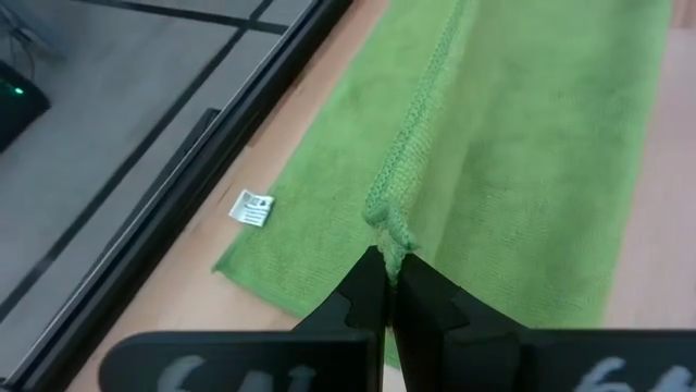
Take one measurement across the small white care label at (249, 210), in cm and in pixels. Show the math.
Actual size ≈ 1.9 cm
Edges: (246, 222), (255, 195)
Apparent size = √((255 − 246)² + (222 − 195)²) = 28 px
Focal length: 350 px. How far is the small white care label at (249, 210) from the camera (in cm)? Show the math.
Depth = focal length × actual size ÷ apparent size = 350 × 1.9 ÷ 28 = 23.8 cm
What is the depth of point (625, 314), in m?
0.156
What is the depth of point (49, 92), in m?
2.073
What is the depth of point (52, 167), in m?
1.732
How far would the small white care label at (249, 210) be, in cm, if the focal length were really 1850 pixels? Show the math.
Depth = focal length × actual size ÷ apparent size = 1850 × 1.9 ÷ 28 = 125.5 cm
